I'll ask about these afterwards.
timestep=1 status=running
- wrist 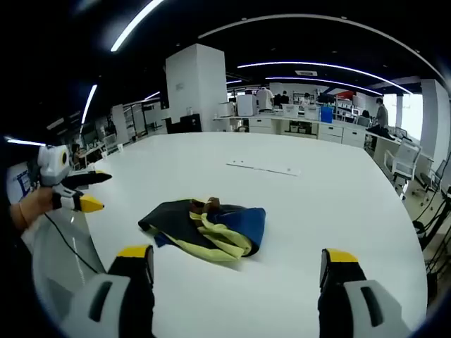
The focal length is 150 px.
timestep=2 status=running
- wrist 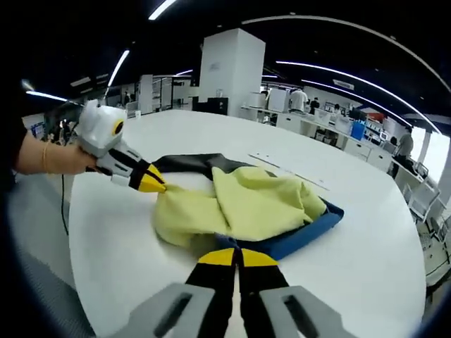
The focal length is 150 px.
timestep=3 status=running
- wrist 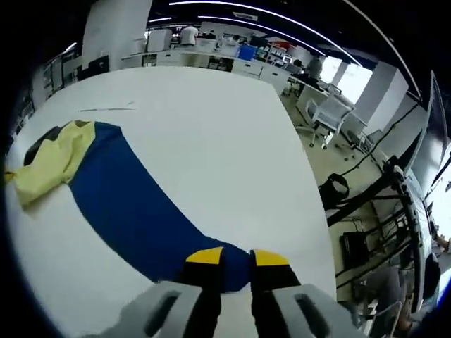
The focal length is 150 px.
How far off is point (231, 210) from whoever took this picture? 19 cm
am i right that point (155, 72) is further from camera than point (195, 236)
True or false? true
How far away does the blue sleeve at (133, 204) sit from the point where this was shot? 16 cm
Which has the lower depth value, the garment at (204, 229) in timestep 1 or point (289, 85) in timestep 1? the garment at (204, 229) in timestep 1
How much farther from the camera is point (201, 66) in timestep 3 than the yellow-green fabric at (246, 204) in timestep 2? 292 cm
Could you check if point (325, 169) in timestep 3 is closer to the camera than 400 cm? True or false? true
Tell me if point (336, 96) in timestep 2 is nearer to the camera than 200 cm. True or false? false
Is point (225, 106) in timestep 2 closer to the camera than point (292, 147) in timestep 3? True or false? false
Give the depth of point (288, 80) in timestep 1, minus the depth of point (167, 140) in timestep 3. 484 cm
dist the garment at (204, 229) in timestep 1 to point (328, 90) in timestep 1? 688 cm
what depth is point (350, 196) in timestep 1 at 35 cm
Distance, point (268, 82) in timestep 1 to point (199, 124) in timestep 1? 483 cm
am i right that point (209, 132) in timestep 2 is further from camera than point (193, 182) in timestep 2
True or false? true
